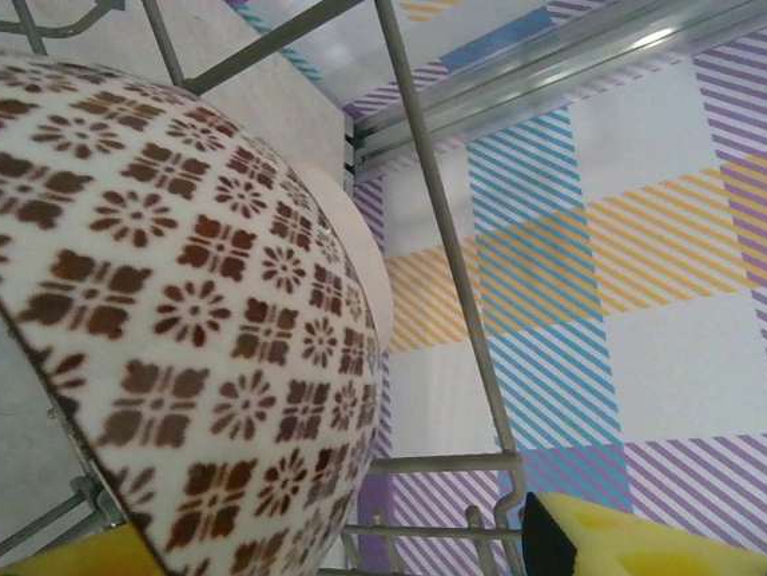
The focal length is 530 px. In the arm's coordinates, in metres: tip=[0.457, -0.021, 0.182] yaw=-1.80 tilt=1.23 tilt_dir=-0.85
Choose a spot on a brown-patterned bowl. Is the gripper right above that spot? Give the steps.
Brown-patterned bowl: at (190, 336)
Going straight down, the gripper lands at: (10, 536)
Gap right in the picture ≈ -0.055 m, after correcting for the viewing angle (in raw pixels, the point is right of the landing spot)
Gap up in the picture ≈ 0.014 m
Picture right, in the arm's axes = (cos(yaw), sin(yaw)) = (cos(-1.80), sin(-1.80)) = (-0.227, -0.974)
Picture up, in the arm's axes = (-sin(yaw), cos(yaw)) = (0.974, -0.227)
Move = gap right × picture right + gap up × picture up = -0.055 × (-0.227, -0.974) + 0.014 × (0.974, -0.227) = (0.026, 0.050) m
New position = tip + move = (0.457, -0.021) + (0.026, 0.050) = (0.483, 0.029) m
Distance to move = √(0.026² + 0.050²) = 0.056 m
Lined up (within 0.02 m)? 0.056 ≥ 0.02, so no
